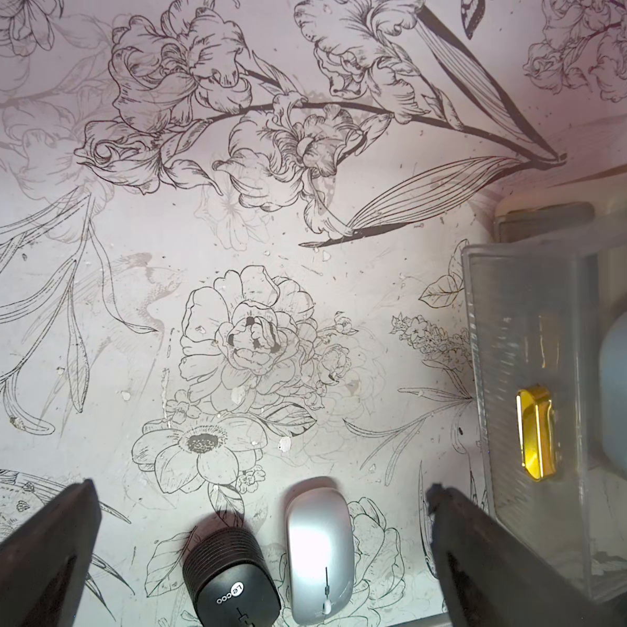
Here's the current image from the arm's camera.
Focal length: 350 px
Query: Do you need to move left to be aligned with the gold handle near 533,432?
A: No
B: Yes
Result: A
Query: In the approach direction, what's the distance between the fingertips and the gold handle near 533,432?
A: 23.8 cm
B: 42.5 cm
C: 7.5 cm
D: 13.4 cm
Result: C
